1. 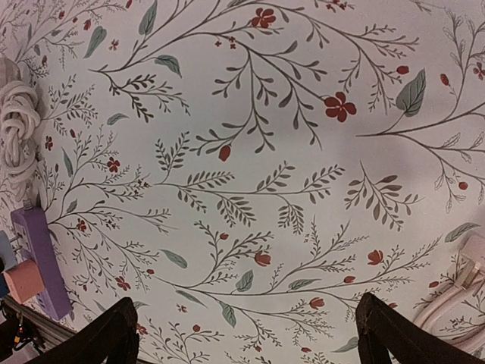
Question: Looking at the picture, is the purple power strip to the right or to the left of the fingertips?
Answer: left

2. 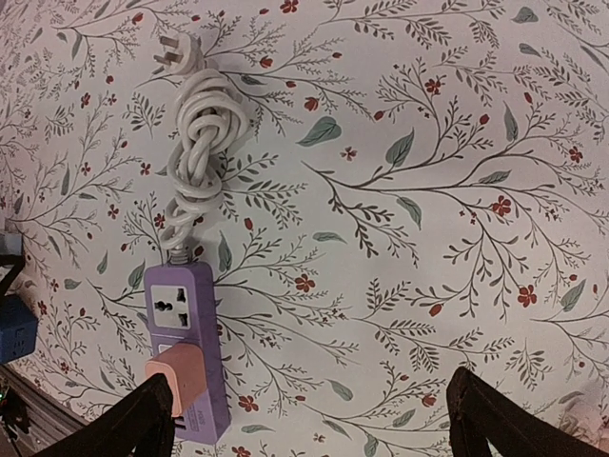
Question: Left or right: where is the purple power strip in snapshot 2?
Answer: left

